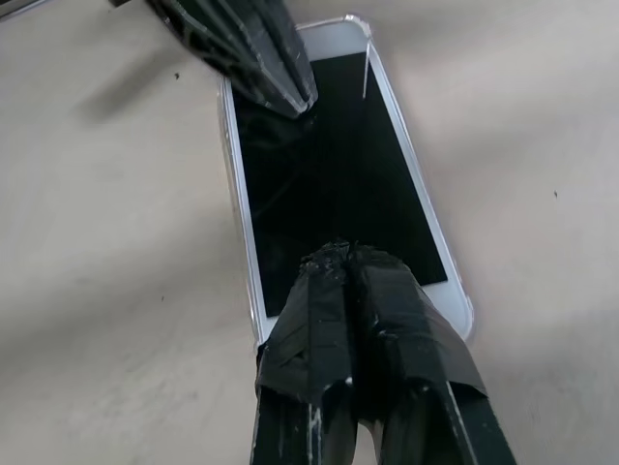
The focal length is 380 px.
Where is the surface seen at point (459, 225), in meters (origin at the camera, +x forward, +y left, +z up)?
(0.114, -0.046, 0.002)

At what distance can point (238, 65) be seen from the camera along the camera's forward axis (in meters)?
0.116

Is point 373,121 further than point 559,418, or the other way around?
point 373,121

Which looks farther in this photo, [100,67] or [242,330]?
[100,67]

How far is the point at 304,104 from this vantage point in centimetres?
12.4

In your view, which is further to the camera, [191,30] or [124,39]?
[124,39]

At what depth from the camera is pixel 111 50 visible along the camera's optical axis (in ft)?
0.473

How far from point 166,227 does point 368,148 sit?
0.228 feet

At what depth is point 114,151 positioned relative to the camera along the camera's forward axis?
0.131 m

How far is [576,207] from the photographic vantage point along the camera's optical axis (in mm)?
114

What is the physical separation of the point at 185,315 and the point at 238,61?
7.7 centimetres

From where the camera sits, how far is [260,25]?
0.373 ft

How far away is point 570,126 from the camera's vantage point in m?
0.124

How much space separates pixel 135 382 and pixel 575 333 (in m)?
0.123

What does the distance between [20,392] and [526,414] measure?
13.8cm

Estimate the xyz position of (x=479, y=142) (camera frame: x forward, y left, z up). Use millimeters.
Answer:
(122, -56, 29)

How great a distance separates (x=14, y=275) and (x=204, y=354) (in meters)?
0.067

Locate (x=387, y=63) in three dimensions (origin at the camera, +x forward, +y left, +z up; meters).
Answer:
(0.135, -0.029, 0.059)

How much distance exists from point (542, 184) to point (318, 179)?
6.9 cm

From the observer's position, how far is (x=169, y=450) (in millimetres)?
101

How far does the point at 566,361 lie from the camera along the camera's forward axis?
3.97 inches
